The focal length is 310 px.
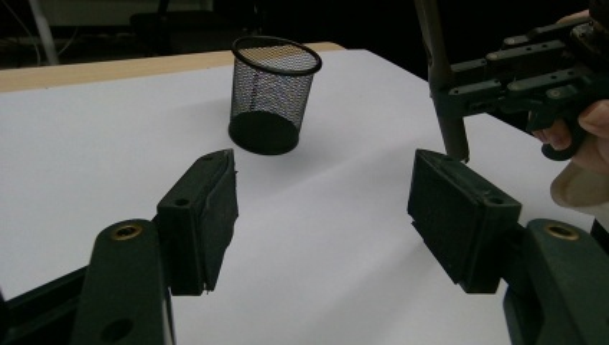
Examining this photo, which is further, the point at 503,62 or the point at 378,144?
the point at 378,144

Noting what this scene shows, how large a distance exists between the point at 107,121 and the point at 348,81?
37.4 centimetres

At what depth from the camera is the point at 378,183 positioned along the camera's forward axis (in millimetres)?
349

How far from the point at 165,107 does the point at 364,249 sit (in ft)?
0.917

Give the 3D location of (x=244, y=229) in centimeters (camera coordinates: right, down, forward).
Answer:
(-5.0, 4.8, 26.3)

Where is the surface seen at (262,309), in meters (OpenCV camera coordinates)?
(-0.029, 0.095, 0.215)

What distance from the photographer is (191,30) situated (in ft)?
3.685

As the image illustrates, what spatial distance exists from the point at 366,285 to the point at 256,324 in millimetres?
92

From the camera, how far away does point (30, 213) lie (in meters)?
0.231

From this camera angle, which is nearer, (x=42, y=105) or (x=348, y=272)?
(x=348, y=272)

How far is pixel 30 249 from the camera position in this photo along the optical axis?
211 millimetres

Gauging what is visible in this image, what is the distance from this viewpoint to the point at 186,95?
39.9 cm

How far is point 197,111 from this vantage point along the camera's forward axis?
0.379 meters

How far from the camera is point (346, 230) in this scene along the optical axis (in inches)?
11.24

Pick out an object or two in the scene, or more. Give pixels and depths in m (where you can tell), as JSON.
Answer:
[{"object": "comb", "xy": [451, 122], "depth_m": 0.244}, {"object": "mesh cup", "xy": [273, 92]}]

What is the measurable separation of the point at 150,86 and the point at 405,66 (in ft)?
3.952

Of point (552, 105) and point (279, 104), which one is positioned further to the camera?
point (279, 104)

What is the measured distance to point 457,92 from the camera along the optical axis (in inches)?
8.69
